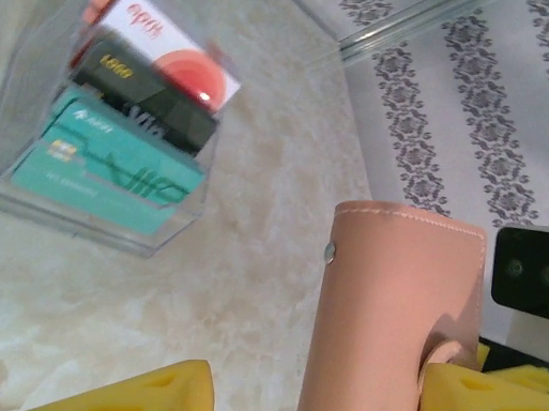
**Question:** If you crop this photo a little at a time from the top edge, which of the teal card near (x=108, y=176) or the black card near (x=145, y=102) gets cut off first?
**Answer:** the black card

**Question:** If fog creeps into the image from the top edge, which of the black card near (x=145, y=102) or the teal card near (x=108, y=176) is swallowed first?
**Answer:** the black card

